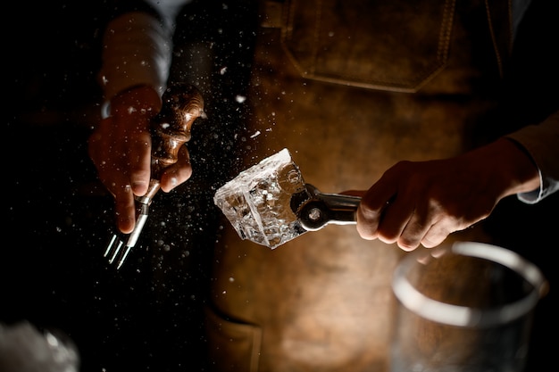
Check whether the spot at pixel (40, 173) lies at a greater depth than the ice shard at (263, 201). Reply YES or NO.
YES.

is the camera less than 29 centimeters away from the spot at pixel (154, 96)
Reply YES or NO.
NO.

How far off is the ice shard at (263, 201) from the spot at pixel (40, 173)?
About 253 millimeters.

